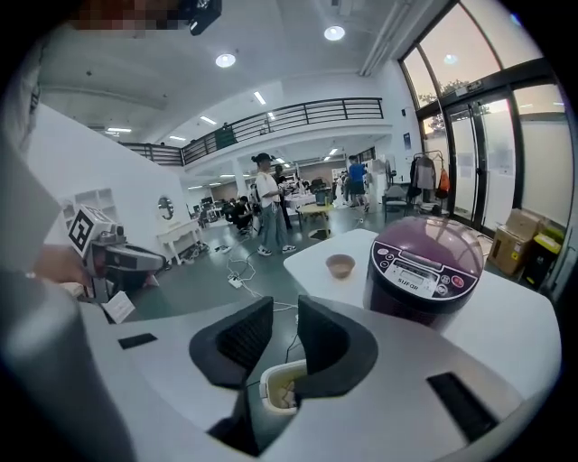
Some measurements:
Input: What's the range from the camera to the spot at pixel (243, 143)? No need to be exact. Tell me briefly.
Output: Close to 3.9 metres.
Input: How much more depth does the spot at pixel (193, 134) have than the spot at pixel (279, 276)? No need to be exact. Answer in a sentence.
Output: My estimate is 3.2 metres.
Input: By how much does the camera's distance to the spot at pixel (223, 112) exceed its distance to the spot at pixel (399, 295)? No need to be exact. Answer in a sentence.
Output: It's 4.0 metres farther away.
